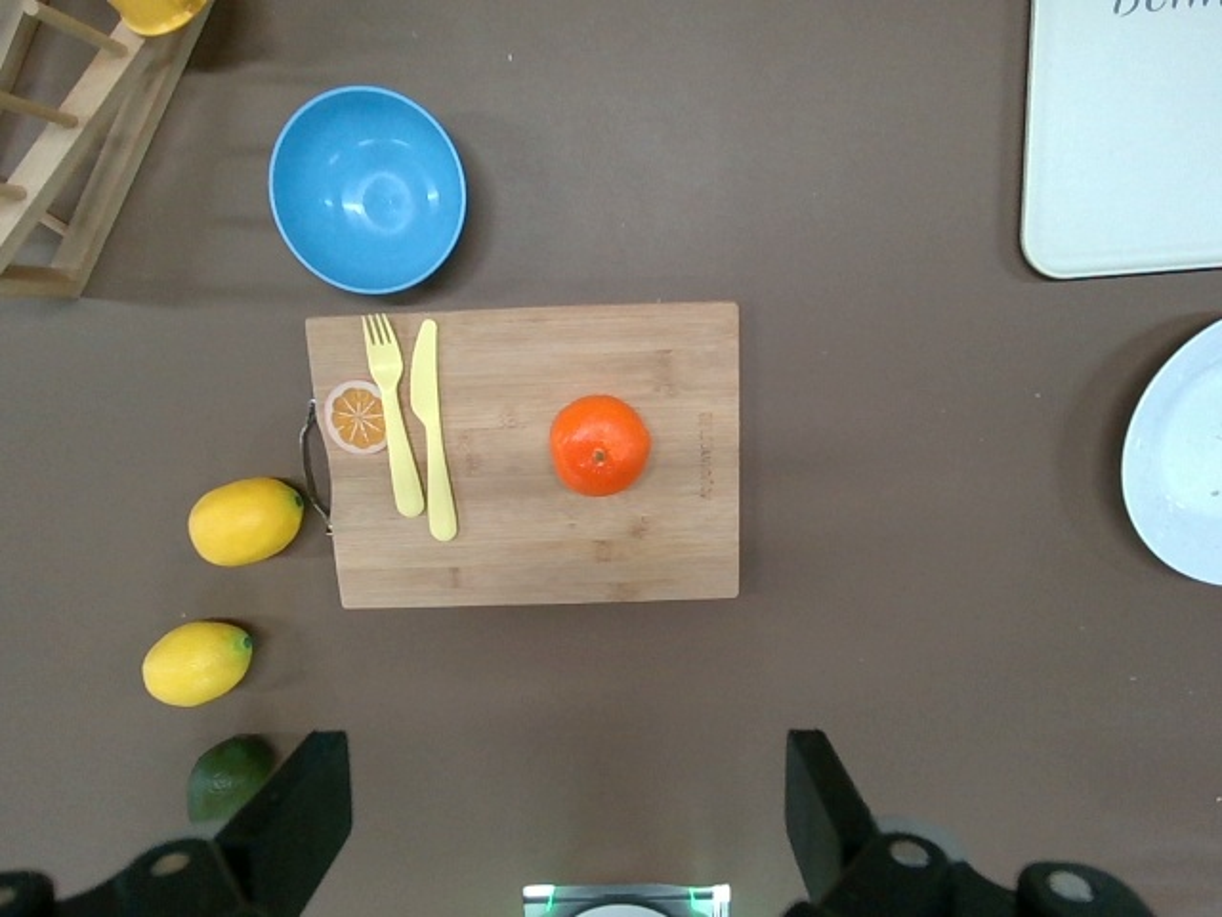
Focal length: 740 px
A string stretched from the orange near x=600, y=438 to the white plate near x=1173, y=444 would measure 460 millimetres.
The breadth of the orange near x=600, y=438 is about 71 millimetres.
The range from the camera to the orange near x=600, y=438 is 523 millimetres.
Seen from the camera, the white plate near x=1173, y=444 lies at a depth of 586 millimetres.
